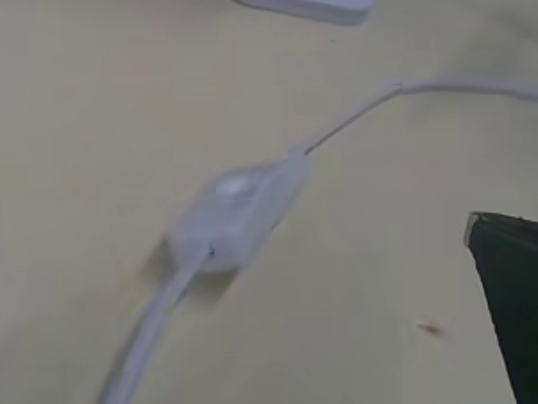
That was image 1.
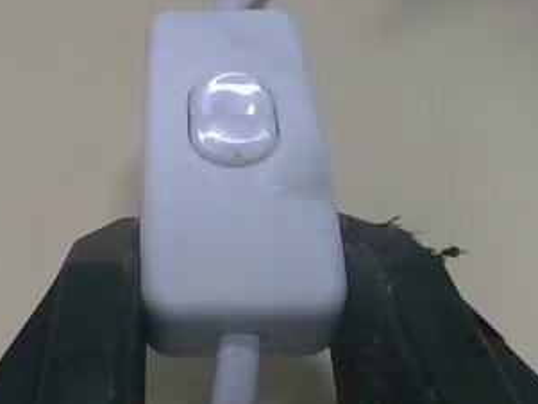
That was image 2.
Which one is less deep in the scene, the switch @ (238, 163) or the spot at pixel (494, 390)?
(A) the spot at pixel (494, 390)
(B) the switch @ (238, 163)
(A) the spot at pixel (494, 390)
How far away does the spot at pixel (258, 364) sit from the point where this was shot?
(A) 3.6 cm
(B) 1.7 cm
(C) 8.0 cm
(C) 8.0 cm
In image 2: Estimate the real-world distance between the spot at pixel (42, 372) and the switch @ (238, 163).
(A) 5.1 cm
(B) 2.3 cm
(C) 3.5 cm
(C) 3.5 cm
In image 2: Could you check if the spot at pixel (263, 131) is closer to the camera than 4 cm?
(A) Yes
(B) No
(B) No
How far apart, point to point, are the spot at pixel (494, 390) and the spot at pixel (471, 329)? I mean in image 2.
0.6 cm
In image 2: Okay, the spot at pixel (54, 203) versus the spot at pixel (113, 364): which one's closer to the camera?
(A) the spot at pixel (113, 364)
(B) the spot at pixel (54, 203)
(A) the spot at pixel (113, 364)
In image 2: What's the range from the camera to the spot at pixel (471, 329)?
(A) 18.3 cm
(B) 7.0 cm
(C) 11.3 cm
(B) 7.0 cm
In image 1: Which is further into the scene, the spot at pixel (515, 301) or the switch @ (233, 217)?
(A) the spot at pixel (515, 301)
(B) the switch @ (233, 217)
(B) the switch @ (233, 217)
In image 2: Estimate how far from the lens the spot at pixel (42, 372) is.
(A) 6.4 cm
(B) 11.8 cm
(A) 6.4 cm
